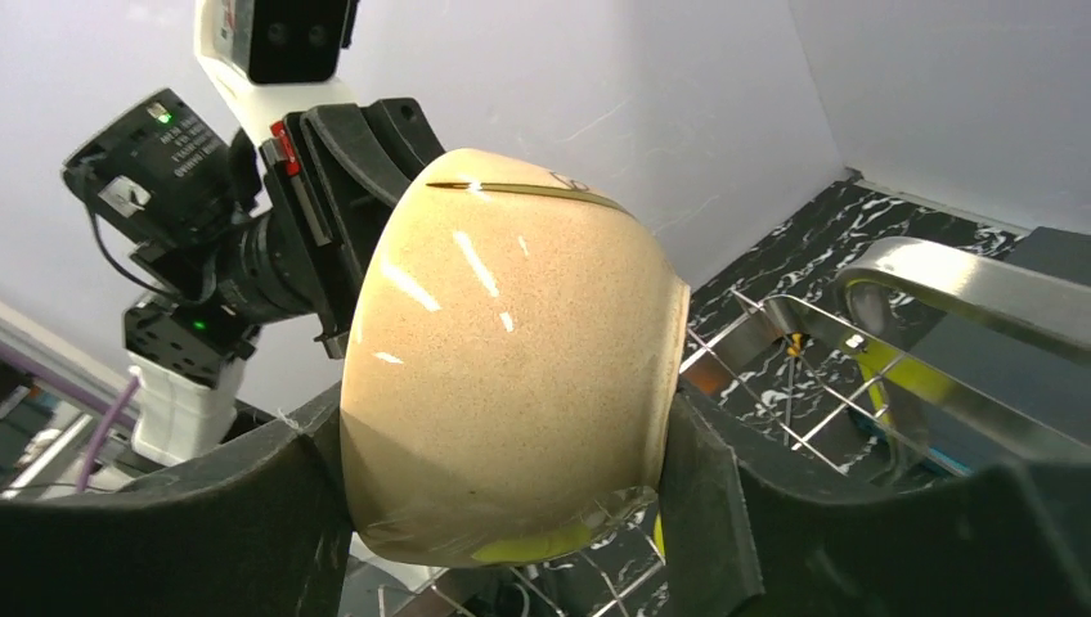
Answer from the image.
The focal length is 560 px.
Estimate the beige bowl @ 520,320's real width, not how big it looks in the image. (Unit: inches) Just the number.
2.6
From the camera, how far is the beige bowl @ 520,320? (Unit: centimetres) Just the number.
11.2
